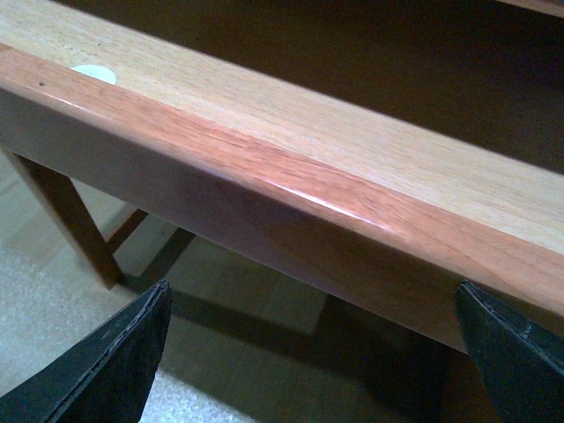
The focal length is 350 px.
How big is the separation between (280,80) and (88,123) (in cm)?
9.4

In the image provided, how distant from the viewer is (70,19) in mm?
194

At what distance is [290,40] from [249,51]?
0.026 m

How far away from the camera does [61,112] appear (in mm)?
128

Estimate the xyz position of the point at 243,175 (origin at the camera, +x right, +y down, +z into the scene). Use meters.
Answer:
(-0.012, -0.013, 0.113)

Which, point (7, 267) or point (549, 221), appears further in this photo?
point (7, 267)

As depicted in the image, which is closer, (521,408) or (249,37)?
(521,408)

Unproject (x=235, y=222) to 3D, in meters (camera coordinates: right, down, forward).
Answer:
(-0.017, 0.003, 0.130)

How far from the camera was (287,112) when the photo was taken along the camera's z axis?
0.538ft

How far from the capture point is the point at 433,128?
0.546 feet

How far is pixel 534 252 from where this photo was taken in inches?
4.13

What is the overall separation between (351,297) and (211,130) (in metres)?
0.080

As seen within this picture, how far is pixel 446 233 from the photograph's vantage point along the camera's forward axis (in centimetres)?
10.5

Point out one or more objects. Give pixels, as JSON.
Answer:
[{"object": "small white disc", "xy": [92, 75]}]

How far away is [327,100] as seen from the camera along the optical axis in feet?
0.563

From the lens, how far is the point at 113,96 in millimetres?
129

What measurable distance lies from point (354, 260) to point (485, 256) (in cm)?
3.8

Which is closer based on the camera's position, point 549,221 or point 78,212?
point 549,221
